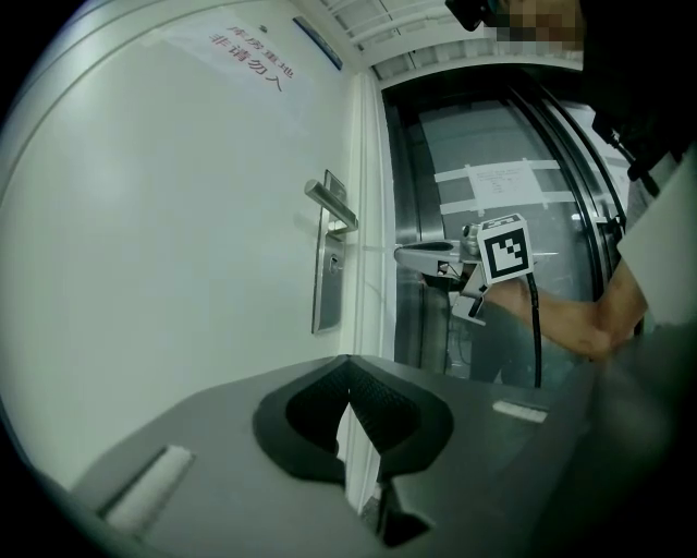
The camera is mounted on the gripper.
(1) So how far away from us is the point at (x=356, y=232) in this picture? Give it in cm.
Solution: 35.7 cm
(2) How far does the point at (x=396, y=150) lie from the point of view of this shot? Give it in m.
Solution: 0.656 m
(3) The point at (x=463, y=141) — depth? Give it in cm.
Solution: 59.1 cm
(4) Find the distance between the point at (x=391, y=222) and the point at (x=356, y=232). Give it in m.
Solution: 0.280 m
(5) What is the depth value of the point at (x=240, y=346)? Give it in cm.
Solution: 16.8 cm
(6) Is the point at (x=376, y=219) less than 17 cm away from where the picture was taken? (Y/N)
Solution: N
